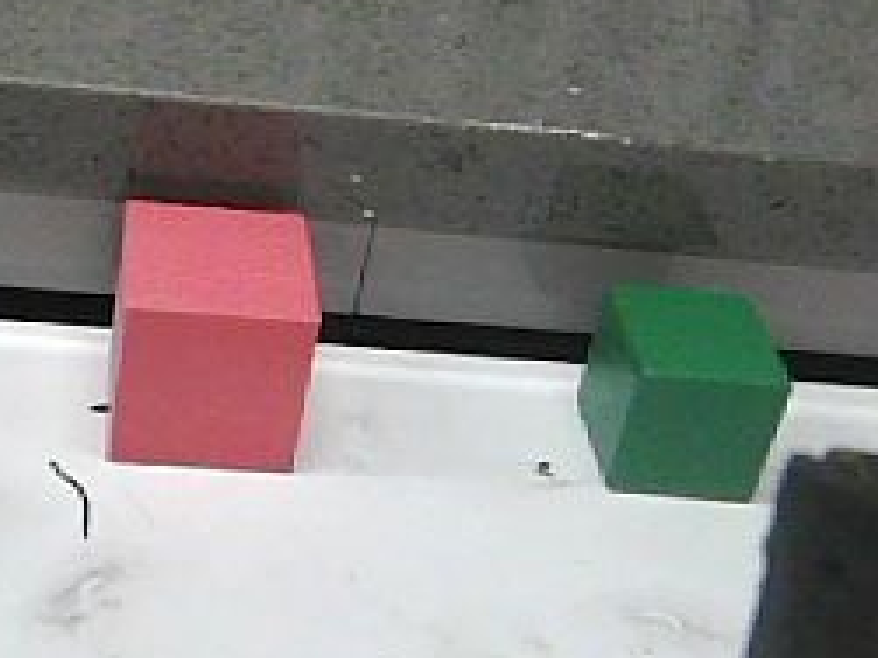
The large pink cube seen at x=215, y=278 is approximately 5.9 cm in width.
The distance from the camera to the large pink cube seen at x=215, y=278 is 52.8 cm.
